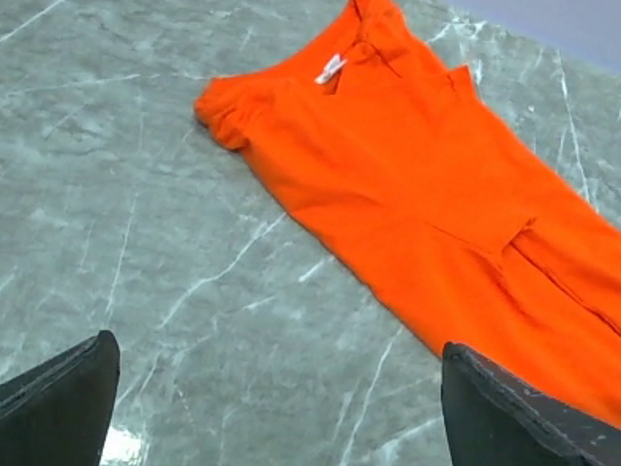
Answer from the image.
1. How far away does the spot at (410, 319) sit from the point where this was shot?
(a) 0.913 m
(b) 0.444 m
b
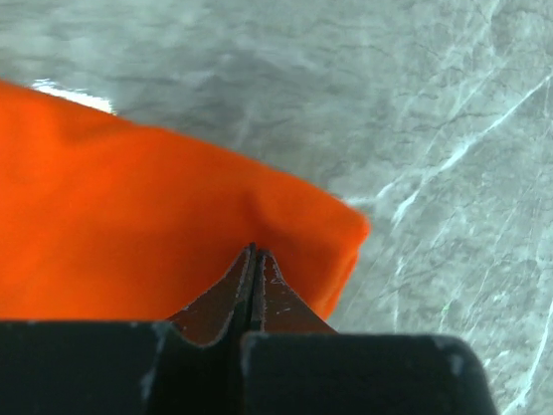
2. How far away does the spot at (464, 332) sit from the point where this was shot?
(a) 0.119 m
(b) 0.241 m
b
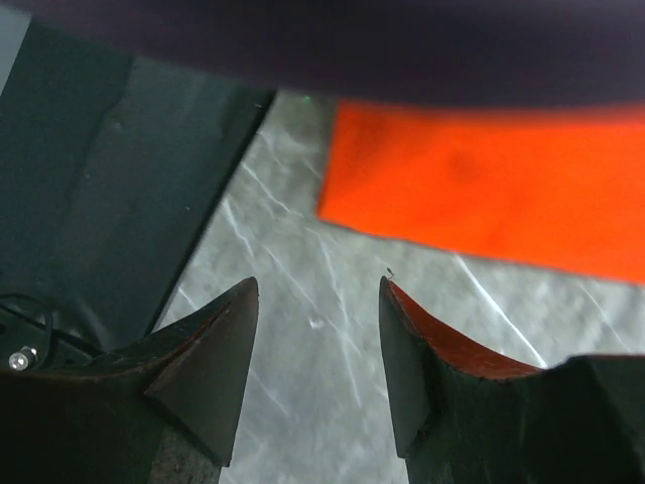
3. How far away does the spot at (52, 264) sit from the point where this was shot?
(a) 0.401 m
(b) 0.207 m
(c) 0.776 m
b
